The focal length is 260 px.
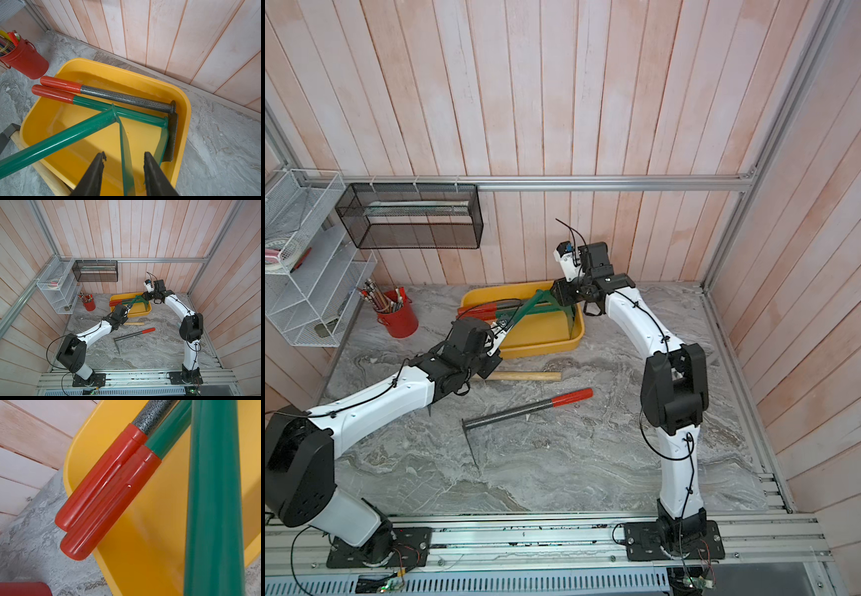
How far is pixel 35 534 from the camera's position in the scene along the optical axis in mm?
476

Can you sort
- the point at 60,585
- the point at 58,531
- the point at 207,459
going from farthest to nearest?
the point at 58,531
the point at 60,585
the point at 207,459

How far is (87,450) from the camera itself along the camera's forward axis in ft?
1.085

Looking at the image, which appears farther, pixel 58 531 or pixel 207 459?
pixel 58 531

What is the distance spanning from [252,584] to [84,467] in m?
0.222

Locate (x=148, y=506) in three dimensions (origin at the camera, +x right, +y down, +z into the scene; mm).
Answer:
(23, 10, 321)

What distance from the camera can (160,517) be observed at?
30.5 cm

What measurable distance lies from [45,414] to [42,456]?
75 millimetres

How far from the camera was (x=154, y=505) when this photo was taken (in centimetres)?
31.5

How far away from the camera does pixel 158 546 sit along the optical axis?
29.6 centimetres

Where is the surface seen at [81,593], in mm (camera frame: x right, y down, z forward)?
(-54, 111, 369)

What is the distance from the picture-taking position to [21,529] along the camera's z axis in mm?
510

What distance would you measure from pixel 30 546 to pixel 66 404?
0.700ft

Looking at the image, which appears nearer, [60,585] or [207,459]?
[207,459]

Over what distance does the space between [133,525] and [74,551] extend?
90 millimetres

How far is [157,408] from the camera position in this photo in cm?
24.9

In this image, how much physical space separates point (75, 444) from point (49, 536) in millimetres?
172

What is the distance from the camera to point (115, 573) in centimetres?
24.7

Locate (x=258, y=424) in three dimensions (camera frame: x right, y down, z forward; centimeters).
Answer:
(13.1, -7.1, 24.1)

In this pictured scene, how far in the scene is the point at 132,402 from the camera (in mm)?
315

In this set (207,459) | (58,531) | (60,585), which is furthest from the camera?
(58,531)

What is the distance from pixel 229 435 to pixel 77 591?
0.331 meters
